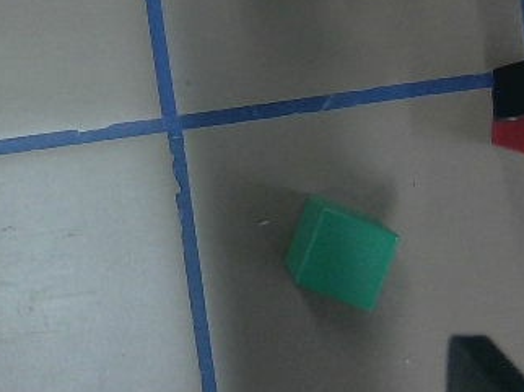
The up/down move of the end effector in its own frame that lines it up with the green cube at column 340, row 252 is 7.4 centimeters down.
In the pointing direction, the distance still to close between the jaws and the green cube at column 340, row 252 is 28.2 centimeters.
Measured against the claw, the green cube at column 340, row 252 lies right.
